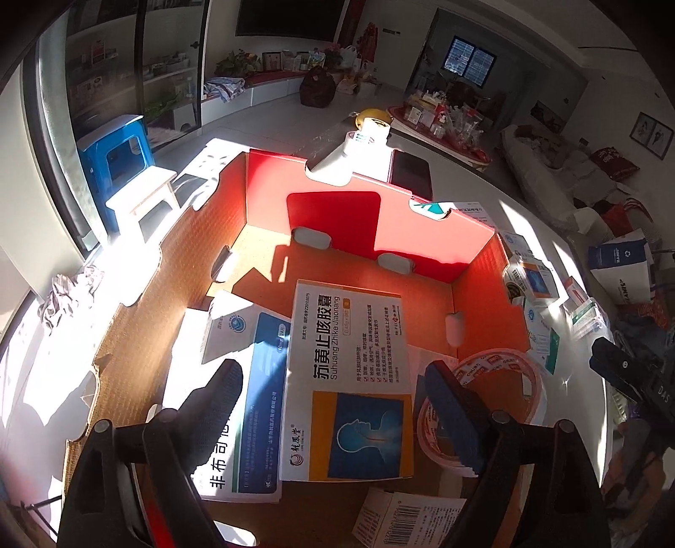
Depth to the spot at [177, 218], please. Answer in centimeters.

14.3 cm

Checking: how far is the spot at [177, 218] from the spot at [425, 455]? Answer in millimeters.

256 mm

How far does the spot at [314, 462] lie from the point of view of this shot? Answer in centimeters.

12.2 cm

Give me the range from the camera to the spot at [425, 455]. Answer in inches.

6.8 in

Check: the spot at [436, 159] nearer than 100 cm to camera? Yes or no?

yes

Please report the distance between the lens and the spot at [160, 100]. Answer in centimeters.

94.9 cm

